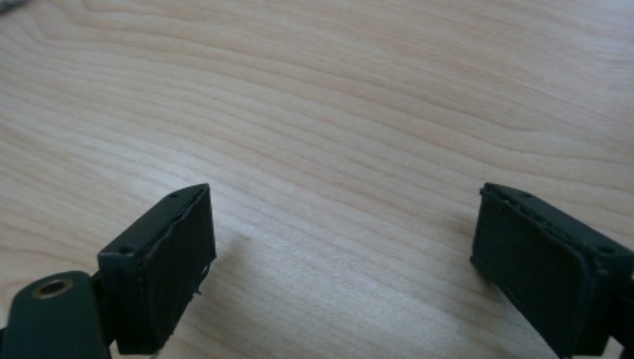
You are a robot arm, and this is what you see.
pixel (495,169) depth (from camera) - 113 millimeters.
distance camera to pixel (382,94) - 131 millimeters.
depth to pixel (370,44) - 145 millimeters.
pixel (44,234) camera range - 110 millimeters.
